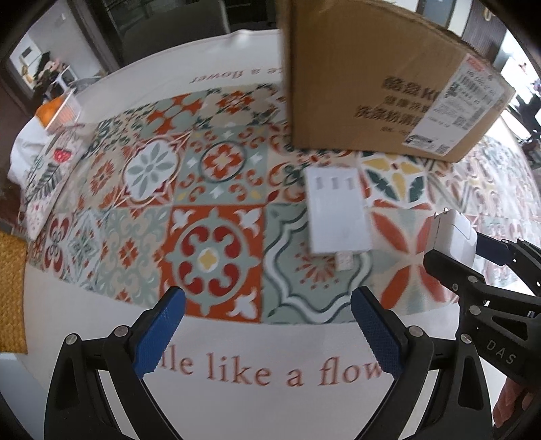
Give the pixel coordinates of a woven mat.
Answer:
[11,291]

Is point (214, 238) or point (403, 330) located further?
point (214, 238)

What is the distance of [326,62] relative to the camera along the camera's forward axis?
0.332ft

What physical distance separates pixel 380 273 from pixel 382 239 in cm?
3.1

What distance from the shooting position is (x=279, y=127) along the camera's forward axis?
214 mm

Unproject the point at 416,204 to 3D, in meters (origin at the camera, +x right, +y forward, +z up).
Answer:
(0.154, 0.176, 0.026)

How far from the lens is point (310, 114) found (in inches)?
5.97

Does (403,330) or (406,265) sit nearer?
(403,330)

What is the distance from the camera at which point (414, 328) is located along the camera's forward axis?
0.065 metres

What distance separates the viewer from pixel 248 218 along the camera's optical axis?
18.2 cm

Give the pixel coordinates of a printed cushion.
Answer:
[50,172]

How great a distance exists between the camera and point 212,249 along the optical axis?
0.176 meters

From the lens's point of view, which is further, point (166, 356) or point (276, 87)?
point (276, 87)

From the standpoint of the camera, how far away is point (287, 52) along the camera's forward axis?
10.2 centimetres

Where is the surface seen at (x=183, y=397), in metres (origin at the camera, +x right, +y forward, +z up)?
(-0.079, 0.135, -0.156)

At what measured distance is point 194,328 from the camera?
156mm

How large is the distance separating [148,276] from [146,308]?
32 millimetres

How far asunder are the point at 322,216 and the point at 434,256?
0.310ft

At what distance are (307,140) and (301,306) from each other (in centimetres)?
15.0
